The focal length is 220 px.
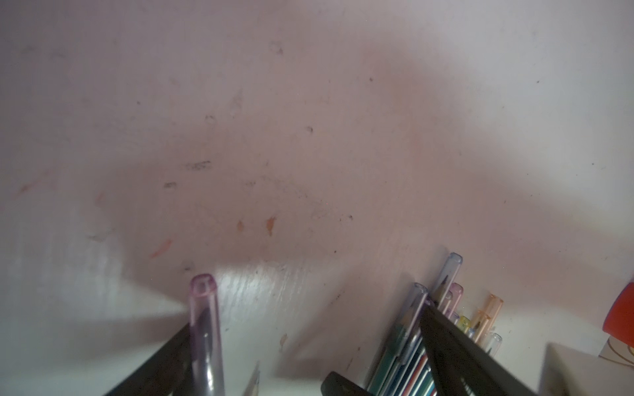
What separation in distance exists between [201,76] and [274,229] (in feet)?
0.193

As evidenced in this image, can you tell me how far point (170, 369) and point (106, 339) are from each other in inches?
1.41

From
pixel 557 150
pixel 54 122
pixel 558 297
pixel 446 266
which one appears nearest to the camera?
pixel 54 122

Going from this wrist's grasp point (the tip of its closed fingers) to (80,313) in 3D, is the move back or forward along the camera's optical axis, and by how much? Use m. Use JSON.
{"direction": "back", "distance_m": 0.019}

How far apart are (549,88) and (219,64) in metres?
0.205

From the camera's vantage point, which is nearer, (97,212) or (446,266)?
(97,212)

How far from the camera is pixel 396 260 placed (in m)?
0.134

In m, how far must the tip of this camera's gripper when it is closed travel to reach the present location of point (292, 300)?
0.020

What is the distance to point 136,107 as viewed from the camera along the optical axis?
67mm

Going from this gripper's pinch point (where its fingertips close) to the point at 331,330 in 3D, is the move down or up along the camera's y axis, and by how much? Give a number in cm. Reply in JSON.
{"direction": "down", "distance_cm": 2.3}

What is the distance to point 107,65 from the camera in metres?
0.062

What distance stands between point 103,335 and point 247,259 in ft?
0.180

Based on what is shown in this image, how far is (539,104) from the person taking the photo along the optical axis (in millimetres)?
150

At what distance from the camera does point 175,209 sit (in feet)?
0.259

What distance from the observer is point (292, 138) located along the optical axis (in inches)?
3.50

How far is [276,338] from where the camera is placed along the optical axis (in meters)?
0.113

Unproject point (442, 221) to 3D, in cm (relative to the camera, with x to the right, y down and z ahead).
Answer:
(8.0, 1.6, 14.2)

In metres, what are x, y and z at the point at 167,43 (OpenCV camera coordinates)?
(-0.045, -0.042, 0.066)

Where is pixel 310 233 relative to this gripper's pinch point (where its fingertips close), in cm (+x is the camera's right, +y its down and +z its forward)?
(-0.4, -3.4, 0.9)

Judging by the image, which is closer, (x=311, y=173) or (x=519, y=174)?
(x=311, y=173)

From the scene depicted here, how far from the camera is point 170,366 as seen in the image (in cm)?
6.7

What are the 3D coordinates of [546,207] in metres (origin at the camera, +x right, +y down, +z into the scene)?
(0.201, 0.011, 0.194)

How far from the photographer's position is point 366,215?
0.376 ft

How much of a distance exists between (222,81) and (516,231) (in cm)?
23.5

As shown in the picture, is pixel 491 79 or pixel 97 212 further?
pixel 491 79

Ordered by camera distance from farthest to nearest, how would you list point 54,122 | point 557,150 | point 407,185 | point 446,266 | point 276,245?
point 557,150 > point 446,266 > point 407,185 > point 276,245 > point 54,122

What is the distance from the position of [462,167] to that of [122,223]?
0.166 meters
